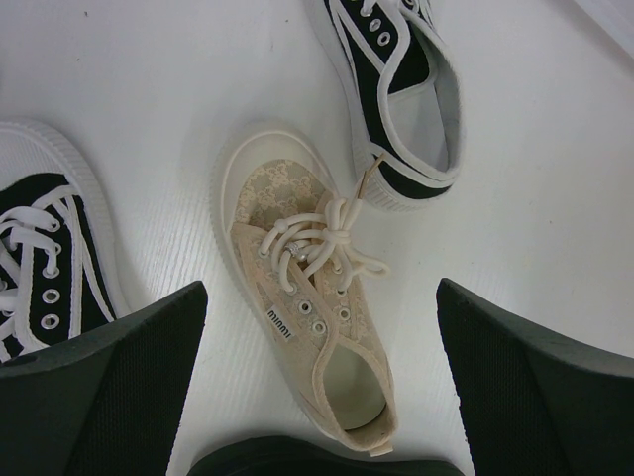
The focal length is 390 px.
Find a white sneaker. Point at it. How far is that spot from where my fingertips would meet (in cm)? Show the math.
Where the fingertips would meet: pixel (318, 288), depth ~ 14.9 cm
White sneaker: pixel (282, 222), depth ~ 26.1 cm
Forward = object depth - fingertip depth = 26.1 - 14.9 = 11.2 cm
Right of the fingertips ~ -2.5 cm
Down from the fingertips ~ -3.0 cm
Distance = sqrt(forward**2 + right**2 + down**2) = sqrt(11.2**2 + (-2.5)**2 + (-3.0)**2) = 11.9 cm
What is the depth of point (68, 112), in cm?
28.3
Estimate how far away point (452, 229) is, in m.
0.350
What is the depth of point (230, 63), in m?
0.305
